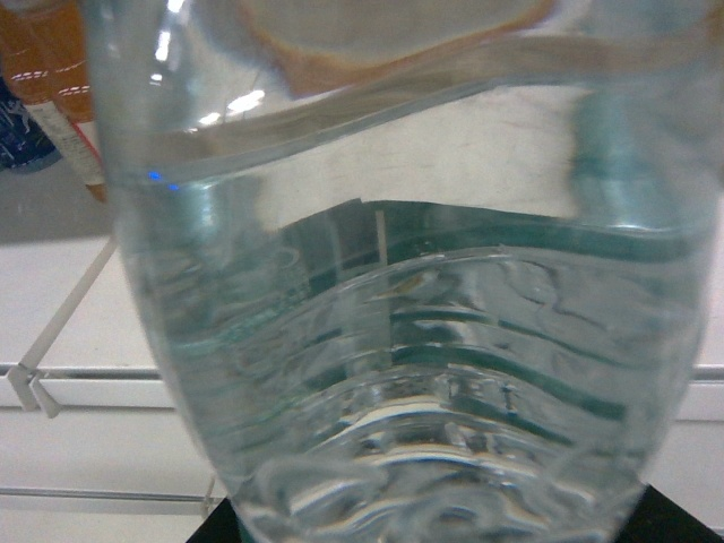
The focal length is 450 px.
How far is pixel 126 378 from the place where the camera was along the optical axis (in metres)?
0.308

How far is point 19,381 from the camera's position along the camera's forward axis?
324 mm

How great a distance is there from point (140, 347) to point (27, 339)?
0.318 ft

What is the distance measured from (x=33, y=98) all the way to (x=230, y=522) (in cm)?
44.3

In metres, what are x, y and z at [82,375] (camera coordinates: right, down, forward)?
(-0.205, 0.066, 0.320)

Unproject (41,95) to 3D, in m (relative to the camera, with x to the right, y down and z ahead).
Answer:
(-0.277, -0.157, 0.379)

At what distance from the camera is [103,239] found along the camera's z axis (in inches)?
16.37

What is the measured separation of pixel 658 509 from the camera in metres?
0.071

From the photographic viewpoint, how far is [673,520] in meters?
0.071

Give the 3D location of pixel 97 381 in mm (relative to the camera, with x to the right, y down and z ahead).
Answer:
(-189, 70, 312)

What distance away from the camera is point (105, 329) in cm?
33.9

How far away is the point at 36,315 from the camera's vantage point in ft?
1.166

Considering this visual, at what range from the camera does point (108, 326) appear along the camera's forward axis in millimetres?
341

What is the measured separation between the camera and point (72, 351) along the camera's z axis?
330 mm
